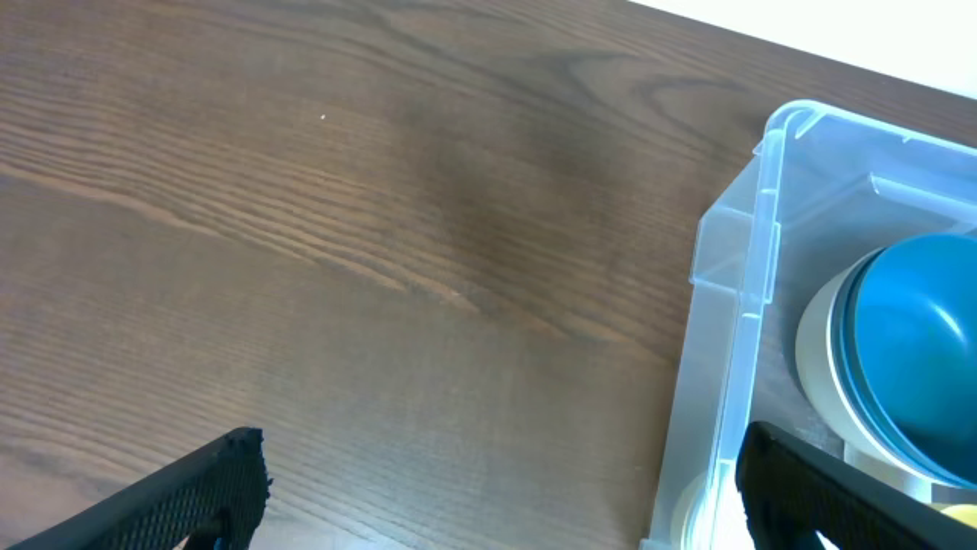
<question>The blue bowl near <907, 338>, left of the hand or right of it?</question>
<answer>Pretty sure it's right.</answer>
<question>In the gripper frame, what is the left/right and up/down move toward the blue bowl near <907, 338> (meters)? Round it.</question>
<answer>Go 0.32 meters to the right and 0.14 meters down.</answer>
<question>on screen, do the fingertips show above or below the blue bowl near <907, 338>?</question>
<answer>In the image, the fingertips are below the blue bowl near <907, 338>.</answer>
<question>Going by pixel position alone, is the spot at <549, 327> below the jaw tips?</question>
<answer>No.</answer>
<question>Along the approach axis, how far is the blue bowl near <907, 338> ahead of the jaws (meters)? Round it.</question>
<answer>Estimated 0.25 meters.</answer>
